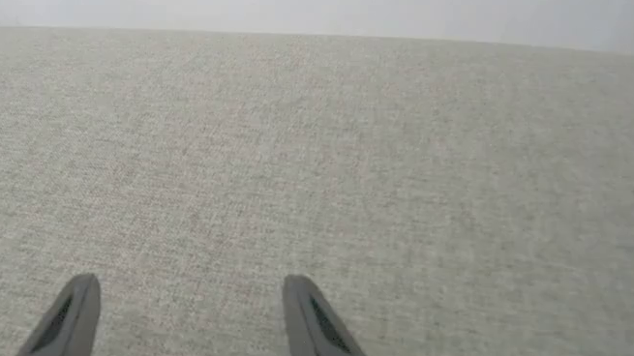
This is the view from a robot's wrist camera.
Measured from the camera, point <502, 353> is 11.1 cm away.
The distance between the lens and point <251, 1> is 46.4 cm.
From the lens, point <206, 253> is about 12.3 cm away.
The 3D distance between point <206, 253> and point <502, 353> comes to 7.1 cm.
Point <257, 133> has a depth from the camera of 17.7 cm.
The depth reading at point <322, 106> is 20.1 cm.
